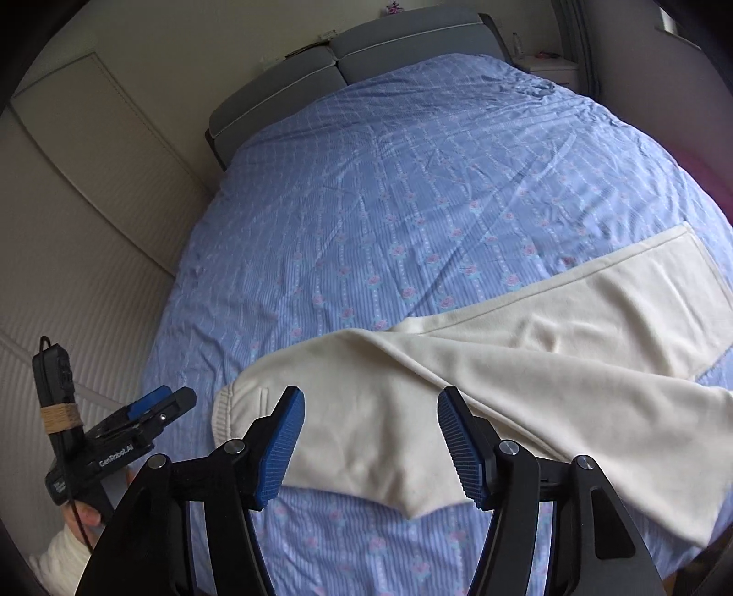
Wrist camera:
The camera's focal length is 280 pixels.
[request] What's the distance to pixel x=543, y=389 from the camera position?
[reply] 27.8 cm
[request] What's the distance to pixel x=467, y=186 from the camera position?
[reply] 48.4 cm
[request] What's the distance to pixel x=208, y=180 from the camera position?
[reply] 181.6 cm
[request] What's the distance to pixel x=163, y=190 from the camera position?
[reply] 141.8 cm
